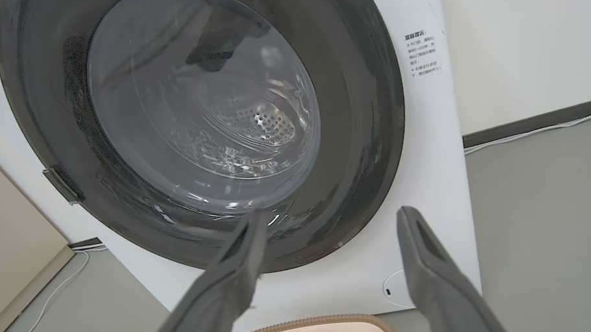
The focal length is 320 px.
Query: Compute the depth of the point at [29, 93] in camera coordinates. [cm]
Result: 41.1 cm
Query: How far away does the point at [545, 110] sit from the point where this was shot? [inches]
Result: 28.9 in
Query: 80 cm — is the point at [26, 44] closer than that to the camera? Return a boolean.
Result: true
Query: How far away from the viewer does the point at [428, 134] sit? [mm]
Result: 373 mm
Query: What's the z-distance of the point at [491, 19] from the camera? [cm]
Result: 63.8 cm
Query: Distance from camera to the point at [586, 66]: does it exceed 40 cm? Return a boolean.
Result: true
